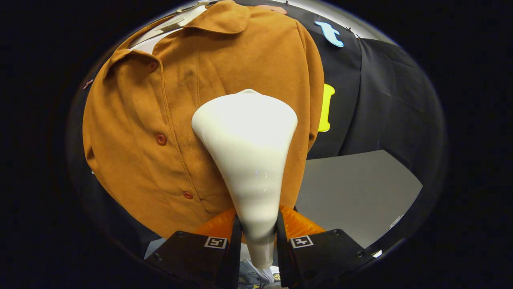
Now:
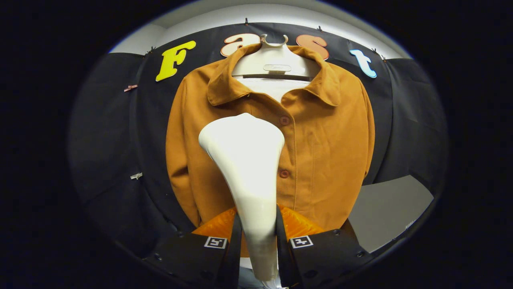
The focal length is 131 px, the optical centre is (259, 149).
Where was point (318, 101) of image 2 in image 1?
[201, 33]
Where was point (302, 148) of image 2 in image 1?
[179, 97]
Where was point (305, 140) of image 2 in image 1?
[182, 84]
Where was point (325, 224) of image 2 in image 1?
hidden
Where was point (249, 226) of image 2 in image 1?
moved
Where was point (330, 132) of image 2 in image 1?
[224, 69]
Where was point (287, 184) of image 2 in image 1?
[170, 158]
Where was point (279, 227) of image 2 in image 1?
on the gripper
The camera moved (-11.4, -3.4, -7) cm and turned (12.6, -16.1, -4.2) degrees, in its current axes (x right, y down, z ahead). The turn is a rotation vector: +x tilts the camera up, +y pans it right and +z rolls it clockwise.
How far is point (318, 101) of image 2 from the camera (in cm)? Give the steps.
Match in image 1: (201, 33)
Lens distortion: too large to triangulate
Estimated depth: about 18.0 cm
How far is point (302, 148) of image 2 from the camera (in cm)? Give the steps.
Match in image 1: (179, 97)
Lens distortion: too large to triangulate
Estimated depth: about 20.4 cm
